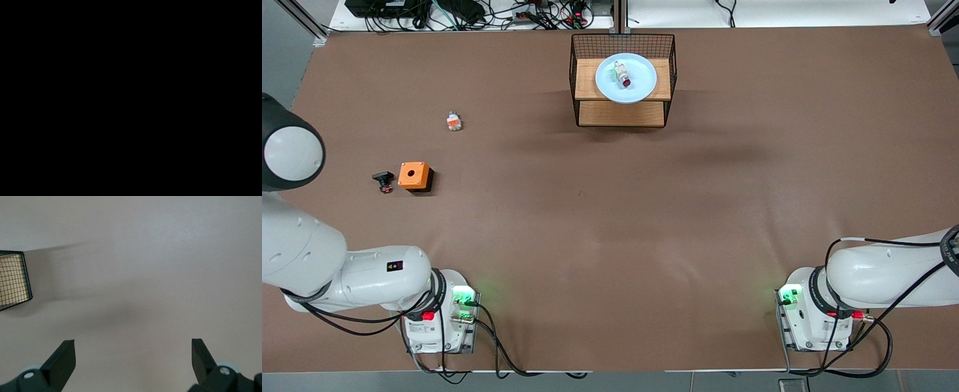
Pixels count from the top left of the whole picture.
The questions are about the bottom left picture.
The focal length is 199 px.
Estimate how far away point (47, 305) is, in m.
0.652
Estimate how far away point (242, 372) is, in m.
0.655
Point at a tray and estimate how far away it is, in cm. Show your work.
Position in the image: (4, 281)
Edges: (6, 250), (6, 308)
Span in pixels = 308 − 250 = 58 px
Physical span ≈ 16.1 cm
Depth = focal length × physical span ÷ span in pixels = 199 × 16.1 ÷ 58 = 55.2 cm
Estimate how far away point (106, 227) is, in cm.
62.4
